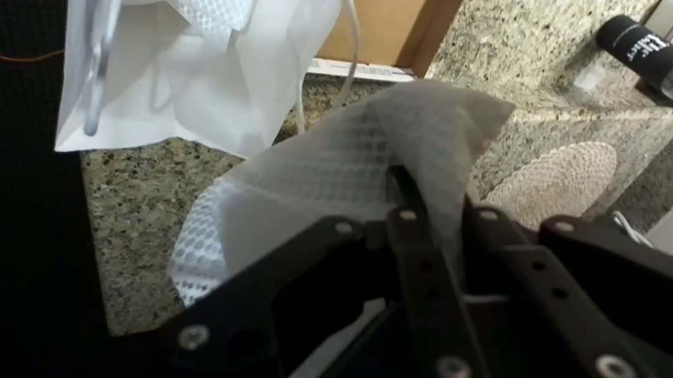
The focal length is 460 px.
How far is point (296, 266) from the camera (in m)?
0.104
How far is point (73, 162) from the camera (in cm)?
140.5
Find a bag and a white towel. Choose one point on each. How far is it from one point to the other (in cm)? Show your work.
Bag: pixel (200, 91), depth ≈ 36.9 cm
White towel: pixel (339, 159), depth ≈ 17.2 cm
Difference across the image ≈ 12.4 cm
Depth difference = 36.9 - 17.2 = 19.7 cm
Distance = √(difference across the image² + depth difference²) = √(12.4² + 19.7²) = 23.3 cm
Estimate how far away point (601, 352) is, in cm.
7.1
